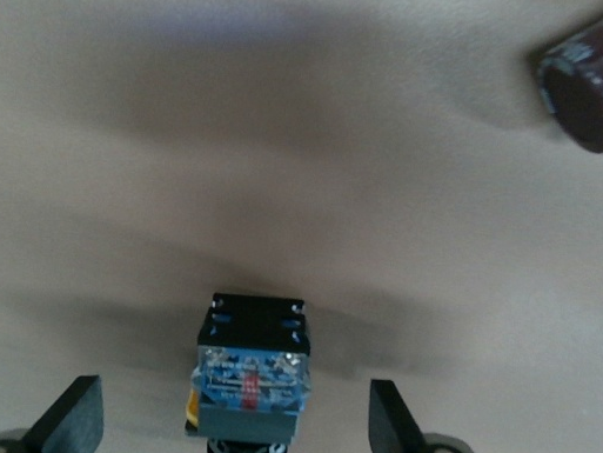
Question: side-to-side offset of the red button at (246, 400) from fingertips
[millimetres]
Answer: right by 3

